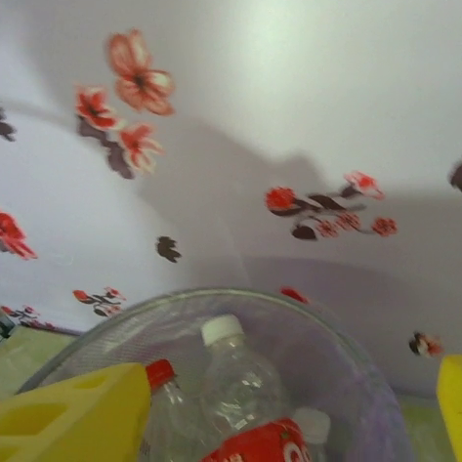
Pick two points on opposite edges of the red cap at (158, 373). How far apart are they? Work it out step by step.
Physical size: about 1.8 cm
Endpoints: (153, 362), (164, 383)
Size in pixels = sqrt((164 - 153)^2 + (383 - 362)^2) = 24 px
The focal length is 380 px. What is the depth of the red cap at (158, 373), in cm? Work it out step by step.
Depth = focal length * physical size / size in pixels = 380 * 1.8 / 24 = 28.5 cm
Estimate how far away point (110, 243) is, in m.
0.474
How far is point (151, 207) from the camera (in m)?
0.411
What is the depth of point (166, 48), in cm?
29.1
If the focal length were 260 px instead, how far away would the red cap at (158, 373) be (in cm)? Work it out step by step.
Depth = focal length * physical size / size in pixels = 260 * 1.8 / 24 = 19.5 cm
